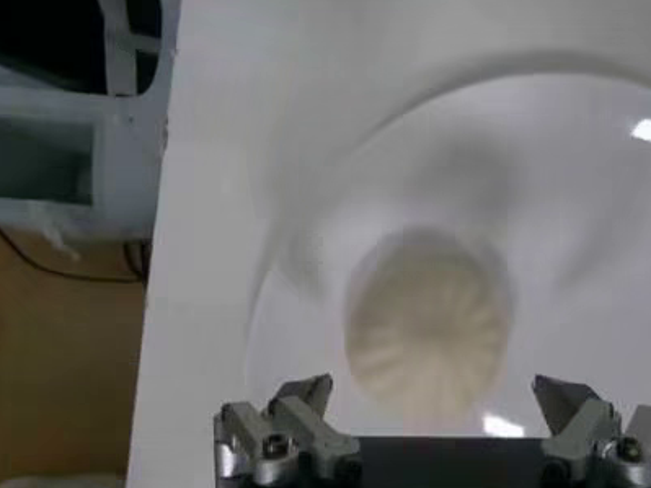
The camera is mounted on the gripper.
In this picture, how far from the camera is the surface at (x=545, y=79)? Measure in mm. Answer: Depth: 261 mm.
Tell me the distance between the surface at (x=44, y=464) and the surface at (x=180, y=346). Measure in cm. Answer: I'd say 98.3 cm.
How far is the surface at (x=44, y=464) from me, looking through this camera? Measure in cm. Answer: It's roughly 110.1 cm from the lens.
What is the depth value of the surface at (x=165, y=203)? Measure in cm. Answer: 31.5 cm.
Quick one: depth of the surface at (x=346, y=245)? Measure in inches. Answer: That's 11.1 in.
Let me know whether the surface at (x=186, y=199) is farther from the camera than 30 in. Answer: no
